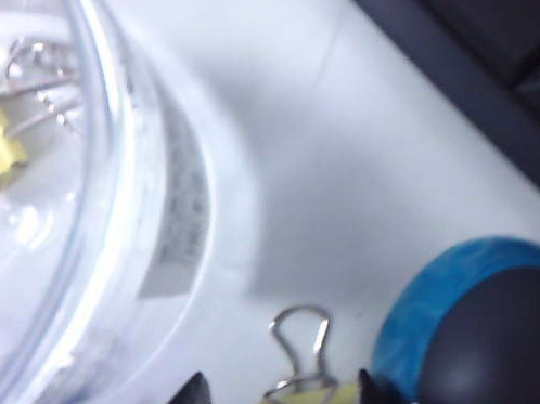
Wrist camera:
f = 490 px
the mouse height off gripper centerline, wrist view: up 10 millimetres
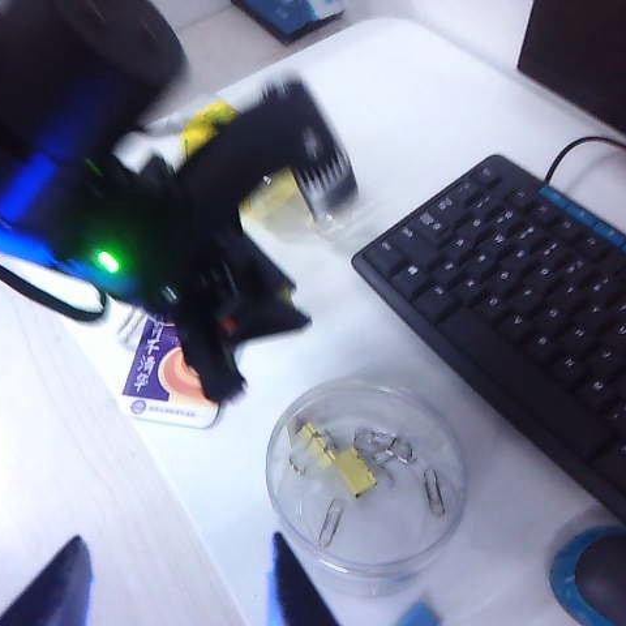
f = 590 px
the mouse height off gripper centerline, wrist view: down 169 millimetres
